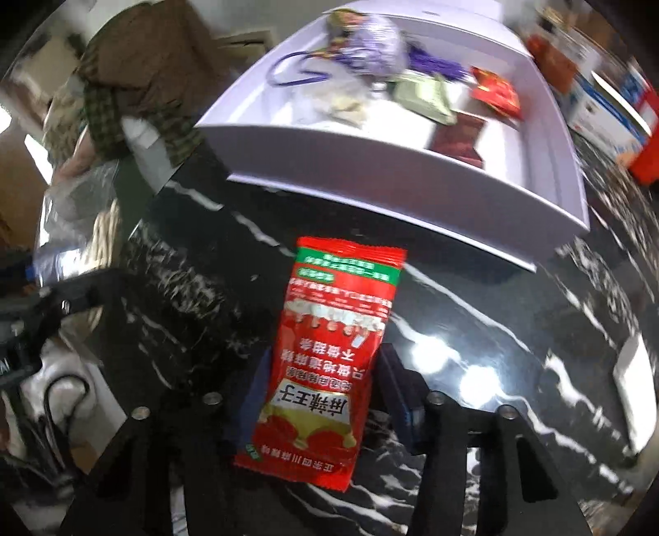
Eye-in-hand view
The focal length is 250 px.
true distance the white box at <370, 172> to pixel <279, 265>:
7.0 cm.
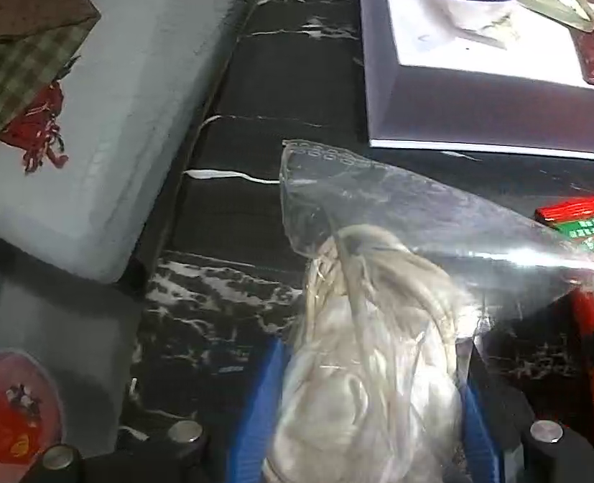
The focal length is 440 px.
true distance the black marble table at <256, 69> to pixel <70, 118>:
44.6 cm.
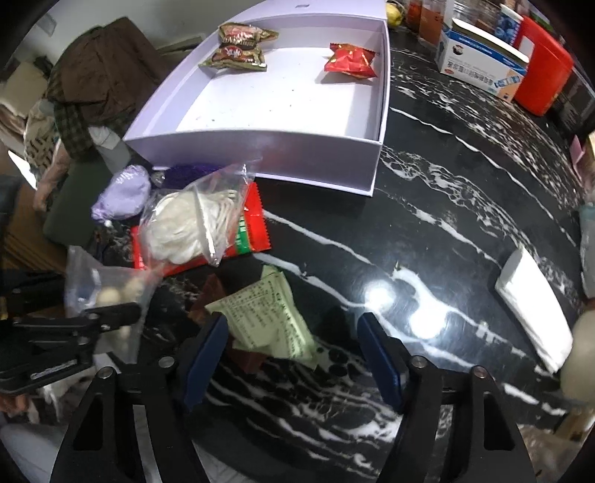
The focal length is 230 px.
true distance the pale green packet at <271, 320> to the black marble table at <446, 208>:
15.0 cm.
